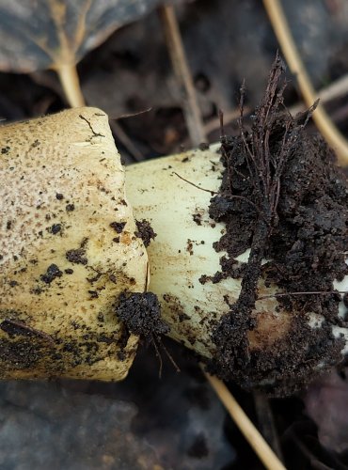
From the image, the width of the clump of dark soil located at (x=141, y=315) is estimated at 1 centimeter.
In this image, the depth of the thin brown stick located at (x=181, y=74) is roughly 21 centimeters.
